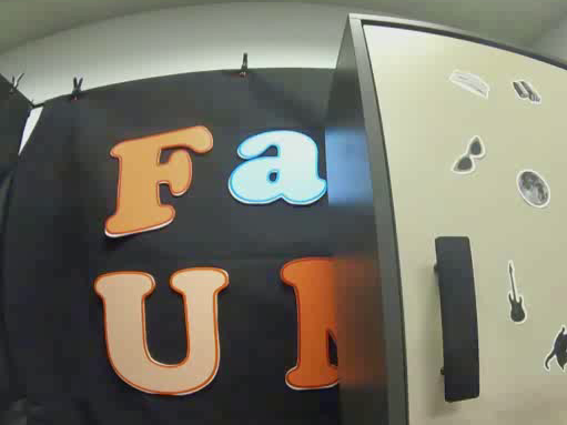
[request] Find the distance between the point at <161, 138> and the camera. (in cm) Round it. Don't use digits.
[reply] Eighty-four centimetres
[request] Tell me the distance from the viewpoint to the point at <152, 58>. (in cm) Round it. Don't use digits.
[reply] One hundred centimetres
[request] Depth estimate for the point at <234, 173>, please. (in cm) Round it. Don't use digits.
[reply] Eighty-one centimetres
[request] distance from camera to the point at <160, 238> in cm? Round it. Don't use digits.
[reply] Seventy-four centimetres
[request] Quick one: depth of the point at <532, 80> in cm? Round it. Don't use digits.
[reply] Thirty-six centimetres
